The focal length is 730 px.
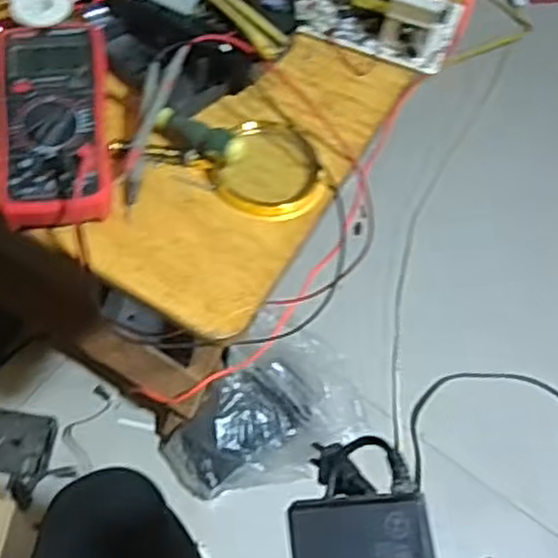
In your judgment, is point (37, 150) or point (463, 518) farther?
point (463, 518)

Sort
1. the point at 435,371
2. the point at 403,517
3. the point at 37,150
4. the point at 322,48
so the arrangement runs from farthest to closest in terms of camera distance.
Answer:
the point at 435,371 → the point at 322,48 → the point at 37,150 → the point at 403,517

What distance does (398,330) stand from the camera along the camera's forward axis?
1148 millimetres

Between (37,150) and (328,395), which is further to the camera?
(328,395)

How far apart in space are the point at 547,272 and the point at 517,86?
37.3 centimetres

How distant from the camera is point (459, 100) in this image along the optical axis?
1329 millimetres

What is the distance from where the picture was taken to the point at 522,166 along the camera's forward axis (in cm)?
135.4

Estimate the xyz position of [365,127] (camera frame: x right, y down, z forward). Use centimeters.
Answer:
(7.5, -13.3, 63.8)

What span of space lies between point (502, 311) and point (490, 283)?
4.9 centimetres

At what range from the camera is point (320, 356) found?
1010 millimetres

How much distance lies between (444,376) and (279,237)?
0.642 m

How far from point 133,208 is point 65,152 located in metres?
0.071

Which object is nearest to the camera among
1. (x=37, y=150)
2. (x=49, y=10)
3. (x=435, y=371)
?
(x=37, y=150)

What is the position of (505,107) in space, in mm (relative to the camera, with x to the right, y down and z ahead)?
(417, -322, 1380)

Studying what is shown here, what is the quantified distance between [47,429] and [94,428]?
6.3 centimetres

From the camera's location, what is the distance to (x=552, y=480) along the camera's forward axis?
3.512ft

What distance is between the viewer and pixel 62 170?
52.9 cm

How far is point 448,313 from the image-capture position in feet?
3.942

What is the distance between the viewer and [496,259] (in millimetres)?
1272

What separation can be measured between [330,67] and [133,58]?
0.602 feet

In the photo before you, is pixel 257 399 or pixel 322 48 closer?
pixel 322 48

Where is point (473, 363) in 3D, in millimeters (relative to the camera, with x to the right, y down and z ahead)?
(291, 124, 1174)

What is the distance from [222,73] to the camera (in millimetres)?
629
